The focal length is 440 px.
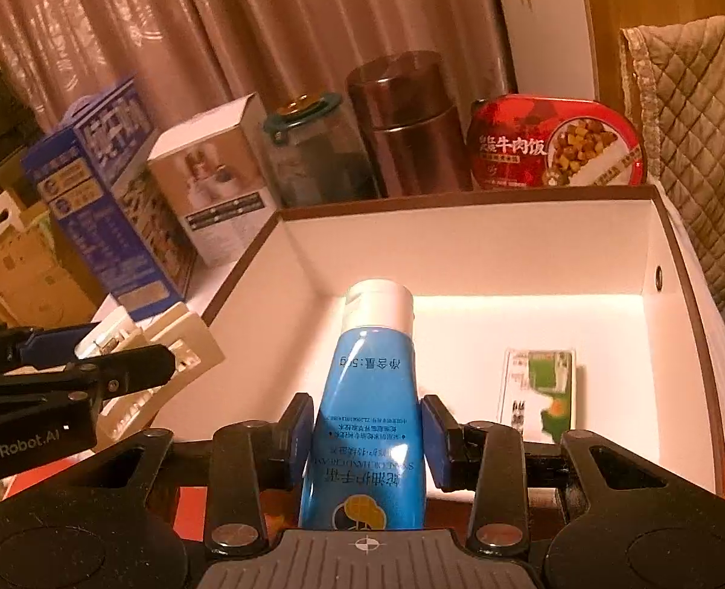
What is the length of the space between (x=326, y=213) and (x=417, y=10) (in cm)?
102.8

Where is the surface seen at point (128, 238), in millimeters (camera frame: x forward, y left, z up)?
(485, 280, 68)

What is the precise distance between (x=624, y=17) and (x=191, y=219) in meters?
0.604

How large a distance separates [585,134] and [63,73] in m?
1.810

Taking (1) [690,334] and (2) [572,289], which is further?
(2) [572,289]

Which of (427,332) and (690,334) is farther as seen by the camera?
(427,332)

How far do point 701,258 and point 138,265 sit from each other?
76.9cm

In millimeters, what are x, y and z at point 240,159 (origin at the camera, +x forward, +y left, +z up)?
(499, 143, 158)

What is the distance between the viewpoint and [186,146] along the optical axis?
1.586 ft

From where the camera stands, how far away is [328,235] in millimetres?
419

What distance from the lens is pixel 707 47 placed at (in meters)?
0.355

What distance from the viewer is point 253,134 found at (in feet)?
1.658

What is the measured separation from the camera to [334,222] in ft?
1.335

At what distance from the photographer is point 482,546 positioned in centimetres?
5.6

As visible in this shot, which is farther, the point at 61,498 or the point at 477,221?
the point at 477,221

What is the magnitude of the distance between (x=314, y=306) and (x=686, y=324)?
0.356 metres

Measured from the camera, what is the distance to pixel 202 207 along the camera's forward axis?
0.539 m

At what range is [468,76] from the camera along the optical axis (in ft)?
4.239

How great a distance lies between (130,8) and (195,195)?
1.197 m

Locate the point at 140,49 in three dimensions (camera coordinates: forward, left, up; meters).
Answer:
(1.255, 0.766, 0.845)

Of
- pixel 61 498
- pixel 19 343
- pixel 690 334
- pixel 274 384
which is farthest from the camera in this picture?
pixel 274 384

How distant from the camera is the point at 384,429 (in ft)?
0.408

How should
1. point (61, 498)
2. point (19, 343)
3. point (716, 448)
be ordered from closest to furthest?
point (61, 498) < point (716, 448) < point (19, 343)
